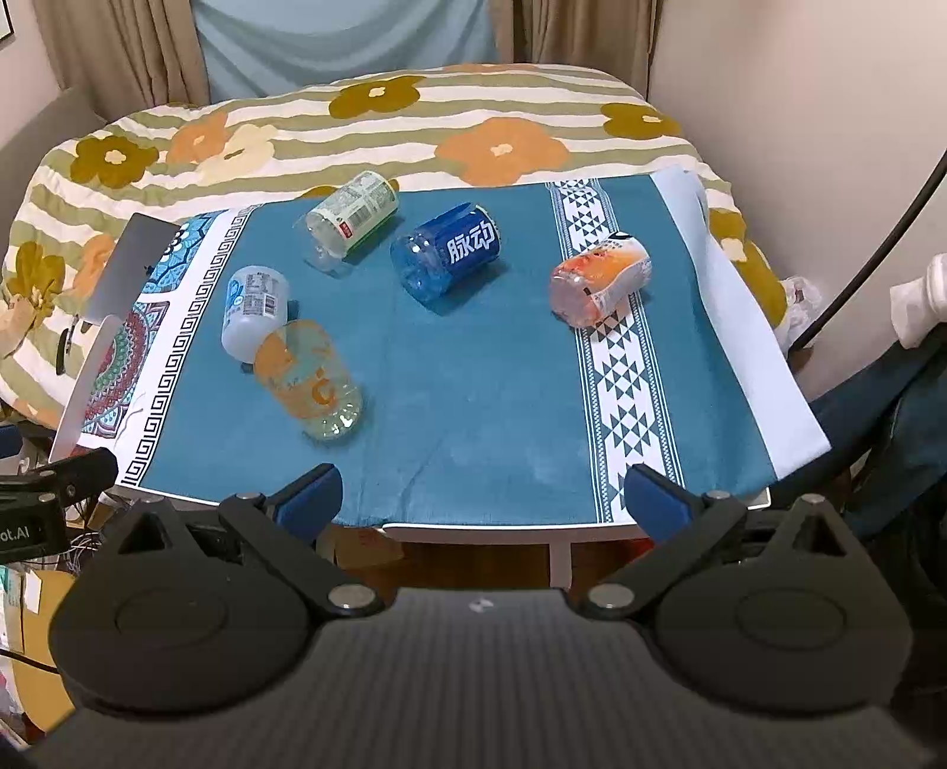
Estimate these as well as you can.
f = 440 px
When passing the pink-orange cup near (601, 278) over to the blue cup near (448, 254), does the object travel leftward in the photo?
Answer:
yes
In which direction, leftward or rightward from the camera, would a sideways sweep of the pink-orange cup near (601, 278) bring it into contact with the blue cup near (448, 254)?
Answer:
leftward
